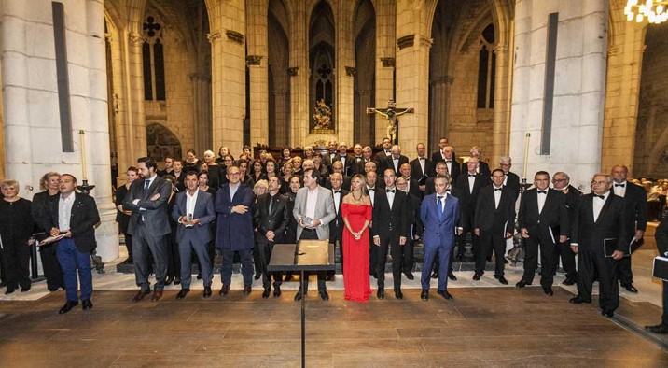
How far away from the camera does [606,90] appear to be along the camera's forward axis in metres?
13.0

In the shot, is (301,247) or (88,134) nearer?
(301,247)

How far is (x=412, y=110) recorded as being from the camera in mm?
12508

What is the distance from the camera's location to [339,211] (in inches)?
210

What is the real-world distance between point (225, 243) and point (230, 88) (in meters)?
8.35

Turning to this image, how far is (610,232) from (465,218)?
214cm

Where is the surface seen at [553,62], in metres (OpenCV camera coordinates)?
(3.82, -2.12, 6.36)

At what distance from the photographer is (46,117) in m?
6.03

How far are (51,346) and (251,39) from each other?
13961 millimetres

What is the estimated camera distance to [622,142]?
12750 millimetres

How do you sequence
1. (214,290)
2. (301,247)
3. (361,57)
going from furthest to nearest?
(361,57), (214,290), (301,247)

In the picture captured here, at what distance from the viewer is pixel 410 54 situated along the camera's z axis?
13.3m

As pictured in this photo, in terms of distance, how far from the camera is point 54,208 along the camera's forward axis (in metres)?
4.61

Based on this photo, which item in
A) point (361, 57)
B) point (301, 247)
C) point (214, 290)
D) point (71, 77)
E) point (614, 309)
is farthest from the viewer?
point (361, 57)

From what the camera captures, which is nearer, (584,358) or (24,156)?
(584,358)

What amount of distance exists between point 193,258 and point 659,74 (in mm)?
19906

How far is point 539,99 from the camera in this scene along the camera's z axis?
21.5 feet

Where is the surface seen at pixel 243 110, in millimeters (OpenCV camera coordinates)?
(-3200, -2576, 12867)

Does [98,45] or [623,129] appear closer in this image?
[98,45]

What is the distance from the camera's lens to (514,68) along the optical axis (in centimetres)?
711

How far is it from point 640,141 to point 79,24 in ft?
68.5

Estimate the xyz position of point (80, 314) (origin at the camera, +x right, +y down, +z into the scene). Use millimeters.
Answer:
(-3100, 1593, 4477)

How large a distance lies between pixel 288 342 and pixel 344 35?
16.6 m
